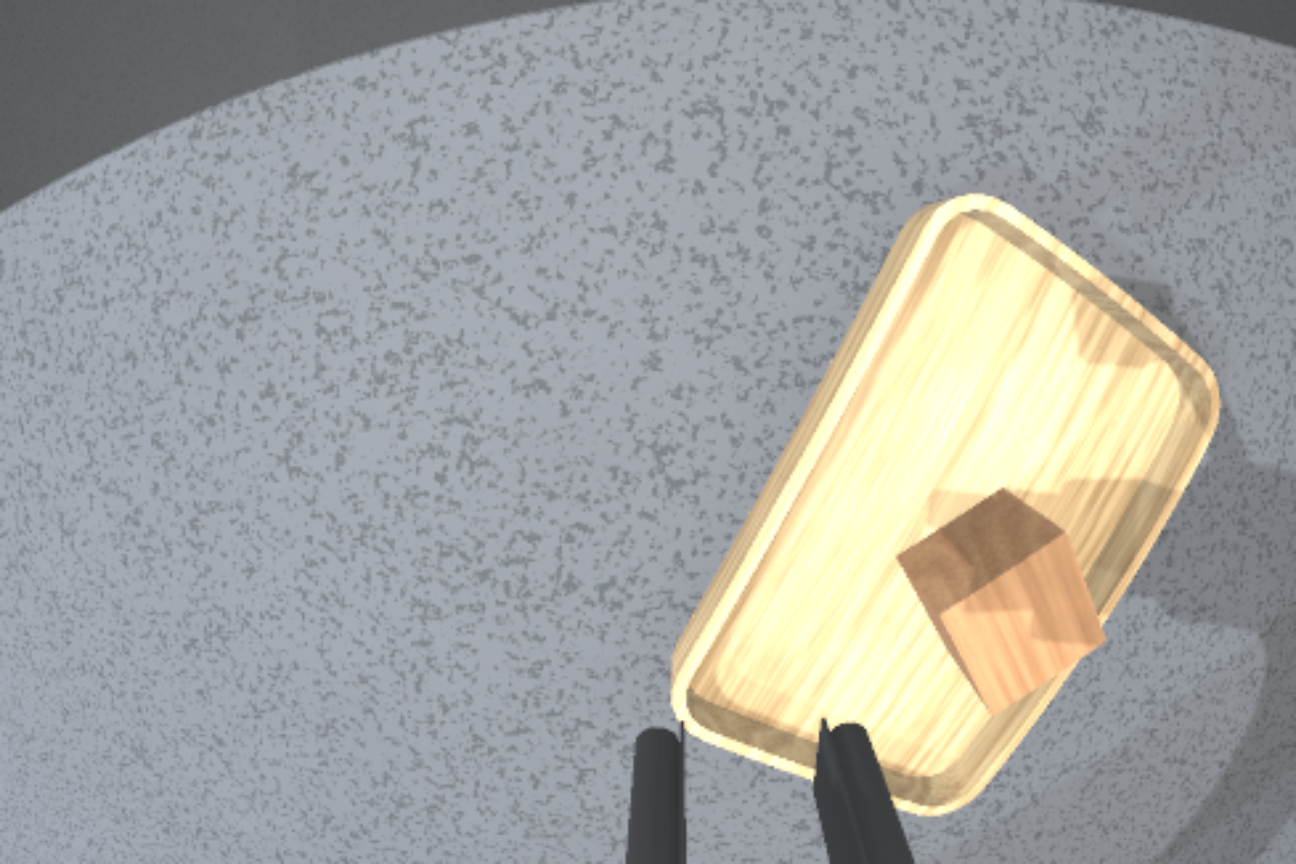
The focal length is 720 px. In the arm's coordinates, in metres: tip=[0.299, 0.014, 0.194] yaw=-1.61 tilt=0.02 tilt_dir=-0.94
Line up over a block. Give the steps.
Block: pixel (1005, 597)
Spot straight below the gripper: (703, 474)
Error right in the image: about 0.089 m
Error up in the image: about -0.024 m
Image right, in the arm's axes = (cos(yaw), sin(yaw)) = (cos(-1.61), sin(-1.61)) = (-0.039, -0.999)
Image up, in the arm's axes = (-sin(yaw), cos(yaw)) = (0.999, -0.039)
Move = error right * image right + error up * image up = 0.089 * (-0.039, -0.999) + (-0.024) * (0.999, -0.039) = (-0.027, -0.088) m
Target = tip + move = (0.299, 0.014) + (-0.027, -0.088) = (0.272, -0.074) m
Distance to move = sqrt((-0.027)^2 + (-0.088)^2) = 0.092 m
Lined up before the move (within 0.02 m)? 0.092 >= 0.02, so no
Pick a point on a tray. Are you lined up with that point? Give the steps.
Tray: pixel (910, 459)
Spot straight below the gripper: (703, 474)
Error right in the image: about 0.070 m
Error up in the image: about 0.007 m
Image right, in the arm's axes = (cos(yaw), sin(yaw)) = (cos(-1.61), sin(-1.61)) = (-0.039, -0.999)
Image up, in the arm's axes = (-sin(yaw), cos(yaw)) = (0.999, -0.039)
Move = error right * image right + error up * image up = 0.070 * (-0.039, -0.999) + 0.007 * (0.999, -0.039) = (0.004, -0.070) m
Target = tip + move = (0.299, 0.014) + (0.004, -0.070) = (0.303, -0.056) m
Distance to move = sqrt(0.004^2 + (-0.070)^2) = 0.070 m
Lined up (within 0.02 m)? 0.070 >= 0.02, so no
